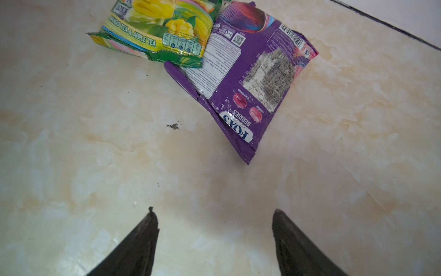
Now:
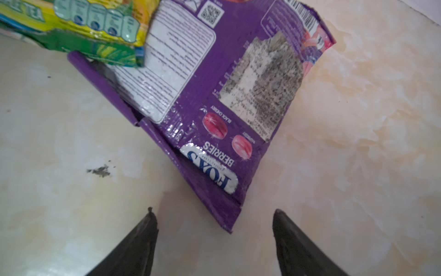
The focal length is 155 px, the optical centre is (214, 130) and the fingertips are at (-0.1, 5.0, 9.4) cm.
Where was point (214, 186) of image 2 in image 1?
[238, 137]
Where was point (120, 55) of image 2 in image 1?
[192, 61]
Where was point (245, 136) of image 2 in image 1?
[257, 108]
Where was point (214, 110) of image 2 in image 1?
[239, 91]
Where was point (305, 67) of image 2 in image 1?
[296, 69]
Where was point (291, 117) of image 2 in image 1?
[289, 102]
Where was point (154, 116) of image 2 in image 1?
[206, 94]
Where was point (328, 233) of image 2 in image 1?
[316, 179]
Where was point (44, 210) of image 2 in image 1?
[146, 143]
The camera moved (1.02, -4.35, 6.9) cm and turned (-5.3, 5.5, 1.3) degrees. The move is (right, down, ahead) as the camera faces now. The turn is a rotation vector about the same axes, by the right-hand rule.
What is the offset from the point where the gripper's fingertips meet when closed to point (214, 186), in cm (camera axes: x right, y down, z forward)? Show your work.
Match in image 1: (238, 137)
Lens distortion: small
Corrected for the turn = (238, 137) rotated by (5.3, -5.5, -1.3) degrees = (223, 122)
Disparity in y = 122 - 186 = -64 px
Pixels from centre = 122 - 130 = -8 px
Depth = (focal length · move down - pixels from centre · move ahead) / disparity = (155 · (-4.35) - (-8) · 6.9) / (-64) = (-674.25 - (-55.2)) / (-64) = -619.05 / (-64) = 9.7 cm
Right of the camera ≈ 0.0 cm
Down from the camera ≈ 3.3 cm
From the fingertips = (right, down, depth) - fingertips = (0.0, 3.3, 9.7) - (-0.1, 5.0, 9.4) = (0.1, -1.7, 0.3) cm
Would closing now pinch that exact spot? maybe
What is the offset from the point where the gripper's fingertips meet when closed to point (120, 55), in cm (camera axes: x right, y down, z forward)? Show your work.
Match in image 1: (192, 61)
Lens distortion: small
Corrected for the turn = (192, 61) rotated by (5.3, -5.5, -1.3) degrees = (173, 42)
Disparity in x = 173 - 120 = 53 px
Pixels from centre = 173 - 214 = -41 px
Depth = (focal length · move right - pixels from centre · move ahead) / disparity = (155 · 1.02 - (-41) · 6.9) / 53 = (158.1 - (-282.9)) / 53 = 441 / 53 = 8.3 cm
Right of the camera ≈ -5.0 cm
Down from the camera ≈ -3.8 cm
From the fingertips = (right, down, depth) - fingertips = (-5.0, -3.8, 8.3) - (-0.1, 5.0, 9.4) = (-4.9, -8.8, -1.1) cm
Would closing now pinch that exact spot? no
